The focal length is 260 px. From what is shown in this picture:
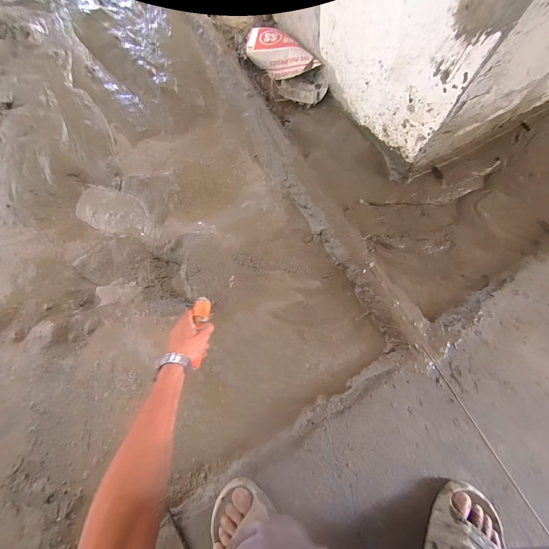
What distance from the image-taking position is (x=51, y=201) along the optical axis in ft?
2.207

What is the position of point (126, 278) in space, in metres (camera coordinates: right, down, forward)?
(-0.369, 0.011, 0.642)

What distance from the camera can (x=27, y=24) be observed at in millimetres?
822

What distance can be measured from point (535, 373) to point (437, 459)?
10.49 inches

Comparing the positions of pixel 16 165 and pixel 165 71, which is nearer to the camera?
pixel 16 165

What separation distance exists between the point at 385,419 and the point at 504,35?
63.9 cm

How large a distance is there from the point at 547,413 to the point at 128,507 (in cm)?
72.0

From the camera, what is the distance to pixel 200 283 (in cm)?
58.0

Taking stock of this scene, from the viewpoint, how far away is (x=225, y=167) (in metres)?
0.686

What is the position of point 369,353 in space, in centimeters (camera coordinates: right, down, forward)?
(20.2, 16.8, 55.1)

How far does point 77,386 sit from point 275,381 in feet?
1.390

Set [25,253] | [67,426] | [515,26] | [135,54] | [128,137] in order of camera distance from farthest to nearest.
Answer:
[135,54]
[128,137]
[25,253]
[67,426]
[515,26]

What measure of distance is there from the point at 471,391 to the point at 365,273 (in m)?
0.304

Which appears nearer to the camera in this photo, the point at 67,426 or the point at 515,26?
the point at 515,26

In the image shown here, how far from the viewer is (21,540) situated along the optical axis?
0.482 metres

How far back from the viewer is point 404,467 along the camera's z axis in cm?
47.4

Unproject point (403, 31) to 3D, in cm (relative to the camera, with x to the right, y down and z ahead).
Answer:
(24.6, -46.5, 49.4)

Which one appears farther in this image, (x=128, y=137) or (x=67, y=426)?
(x=128, y=137)

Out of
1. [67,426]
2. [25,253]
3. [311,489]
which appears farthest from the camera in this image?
[25,253]

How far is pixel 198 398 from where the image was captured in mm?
542

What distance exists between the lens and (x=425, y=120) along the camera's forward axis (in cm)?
53.1

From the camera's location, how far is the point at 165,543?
0.443 metres

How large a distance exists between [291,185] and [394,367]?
0.472 metres
